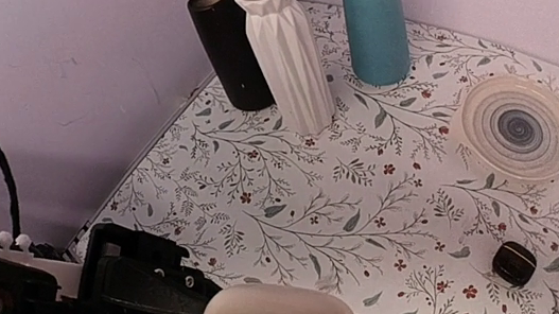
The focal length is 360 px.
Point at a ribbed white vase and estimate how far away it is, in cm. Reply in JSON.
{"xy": [278, 25], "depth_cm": 38.8}
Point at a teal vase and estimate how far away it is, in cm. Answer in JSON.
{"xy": [372, 2], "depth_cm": 42.4}
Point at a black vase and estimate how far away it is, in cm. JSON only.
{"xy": [219, 18], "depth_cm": 46.2}
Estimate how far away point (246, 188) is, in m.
0.533
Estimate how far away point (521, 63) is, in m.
0.482
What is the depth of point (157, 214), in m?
0.562
